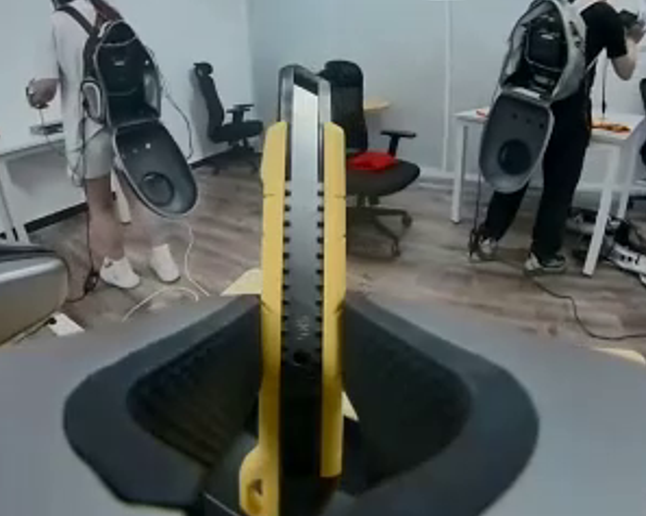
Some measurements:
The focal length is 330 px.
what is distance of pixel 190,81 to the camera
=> 2.88 meters
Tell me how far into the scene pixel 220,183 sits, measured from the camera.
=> 3.01 meters
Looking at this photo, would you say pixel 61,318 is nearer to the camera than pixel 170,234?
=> Yes
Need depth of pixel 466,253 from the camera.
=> 1.96 meters
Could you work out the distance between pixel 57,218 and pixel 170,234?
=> 1.12 meters
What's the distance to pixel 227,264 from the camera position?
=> 1.94 meters
